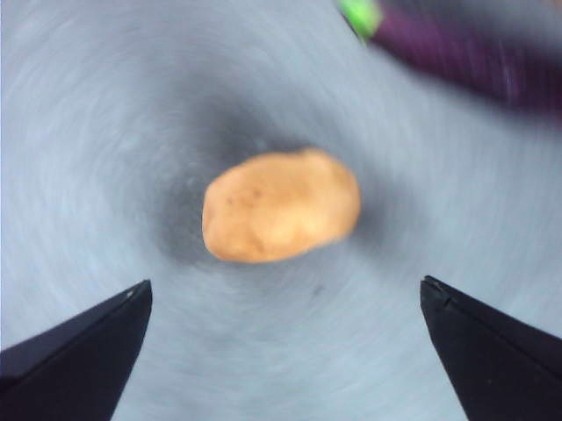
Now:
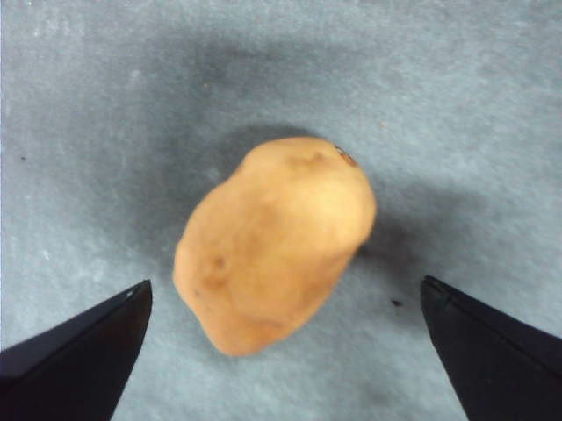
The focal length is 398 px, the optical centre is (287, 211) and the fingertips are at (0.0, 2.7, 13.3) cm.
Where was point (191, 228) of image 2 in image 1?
[253, 166]
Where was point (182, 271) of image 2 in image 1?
[230, 183]
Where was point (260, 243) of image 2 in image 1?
[290, 199]
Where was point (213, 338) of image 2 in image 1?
[216, 233]
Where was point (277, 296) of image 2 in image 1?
[277, 233]
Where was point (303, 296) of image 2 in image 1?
[291, 242]
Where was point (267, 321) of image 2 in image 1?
[259, 242]
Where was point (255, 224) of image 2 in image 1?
[294, 187]
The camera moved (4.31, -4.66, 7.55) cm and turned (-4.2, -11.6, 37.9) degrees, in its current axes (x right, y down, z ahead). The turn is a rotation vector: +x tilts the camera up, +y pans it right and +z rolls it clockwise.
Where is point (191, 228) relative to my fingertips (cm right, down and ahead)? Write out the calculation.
Match in image 1: (253, 166)
Lens distortion: small
With the camera's turn undone = (253, 166) rotated by (4.2, 11.6, -37.9) degrees = (298, 143)
Disparity in x = 298 − 191 = 107 px
Pixels from centre = 298 − 287 = 11 px
Depth = (focal length × move right − pixels from centre × move ahead) / disparity = (398 × 4.31 − 11 × 7.55) / 107 = (1715.38 − 83.05) / 107 = 1632.33 / 107 = 15.3 cm
Right of the camera = (x − centre x) × depth / focal length = (191 − 287) × 15.3 / 398 = -3.7 cm
Down from the camera = (y − centre y) × depth / focal length = (228 − 211) × 15.3 / 398 = 0.7 cm
Offset = (right, down, depth) − fingertips = (-3.7, 0.7, 15.3) − (0.0, 2.7, 13.3) = (-3.7, -2.0, 2.0) cm
Between the fingers? no
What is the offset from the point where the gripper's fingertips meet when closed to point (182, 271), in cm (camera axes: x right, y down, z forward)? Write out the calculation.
Match in image 1: (230, 183)
Lens distortion: small
With the camera's turn undone = (230, 183) rotated by (4.2, 11.6, -37.9) degrees = (291, 171)
Disparity in x = 291 − 182 = 109 px
Pixels from centre = 291 − 287 = 4 px
Depth = (focal length × move right − pixels from centre × move ahead) / disparity = (398 × 4.31 − 4 × 7.55) / 109 = (1715.38 − 30.2) / 109 = 1685.18 / 109 = 15.5 cm
Right of the camera = (x − centre x) × depth / focal length = (182 − 287) × 15.5 / 398 = -4.1 cm
Down from the camera = (y − centre y) × depth / focal length = (271 − 211) × 15.5 / 398 = 2.3 cm
Offset = (right, down, depth) − fingertips = (-4.1, 2.3, 15.5) − (0.0, 2.7, 13.3) = (-4.1, -0.4, 2.2) cm
Between the fingers? no
